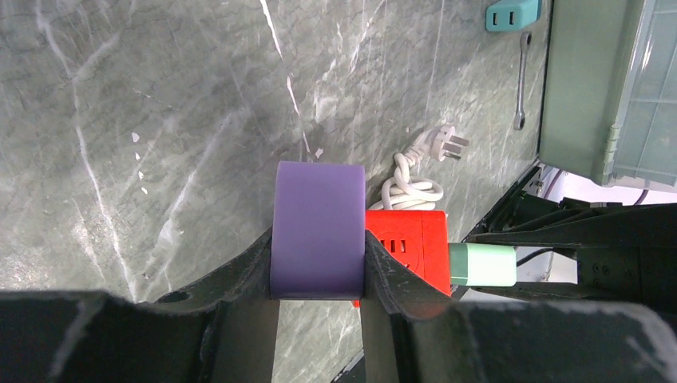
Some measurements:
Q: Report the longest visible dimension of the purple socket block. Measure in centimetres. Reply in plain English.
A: A ruler laid along the purple socket block would read about 4.7cm.
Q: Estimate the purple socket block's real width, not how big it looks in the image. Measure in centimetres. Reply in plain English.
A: A gripper closing on the purple socket block needs an opening of about 3.1cm.
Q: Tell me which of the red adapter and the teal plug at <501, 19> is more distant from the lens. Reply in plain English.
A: Comparing how far the red adapter and the teal plug at <501, 19> are from the camera, the farther is the teal plug.
